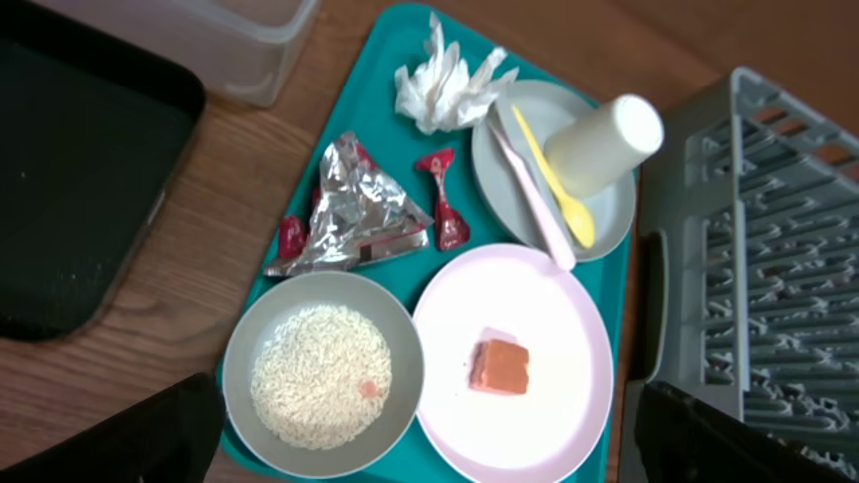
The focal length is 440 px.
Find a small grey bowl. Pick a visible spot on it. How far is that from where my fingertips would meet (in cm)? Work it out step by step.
Where the fingertips would meet: pixel (426, 397), depth ≈ 9.5 cm
Small grey bowl: pixel (326, 287), depth ≈ 29.8 cm
Forward = object depth - fingertip depth = 29.8 - 9.5 = 20.3 cm
Right of the fingertips ≈ -7.0 cm
Down from the fingertips ≈ -0.3 cm
Total distance = √(forward² + right² + down²) = √(20.3² + (-7.0)² + (-0.3)²) = 21.5 cm
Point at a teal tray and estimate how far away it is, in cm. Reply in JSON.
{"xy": [392, 138], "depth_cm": 37.8}
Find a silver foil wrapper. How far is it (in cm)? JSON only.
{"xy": [368, 220], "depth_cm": 31.9}
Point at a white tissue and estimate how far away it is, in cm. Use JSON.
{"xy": [443, 99], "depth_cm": 35.9}
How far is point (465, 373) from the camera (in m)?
0.337
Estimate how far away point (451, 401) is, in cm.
32.6
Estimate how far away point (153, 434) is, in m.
0.072
